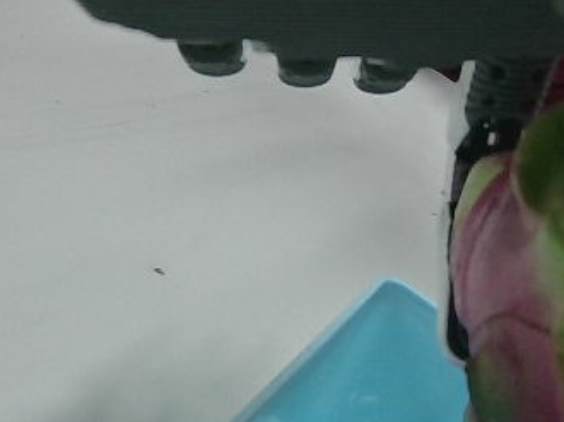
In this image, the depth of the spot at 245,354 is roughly 44.2 cm.
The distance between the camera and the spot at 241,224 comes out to 56.8 cm.
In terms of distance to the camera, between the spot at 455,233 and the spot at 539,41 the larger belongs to the spot at 455,233.
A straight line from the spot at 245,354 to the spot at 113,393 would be 9.3 cm long.
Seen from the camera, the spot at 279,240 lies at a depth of 57.6 cm.
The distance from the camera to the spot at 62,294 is 41.3 cm.
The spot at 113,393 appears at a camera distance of 37.0 cm.
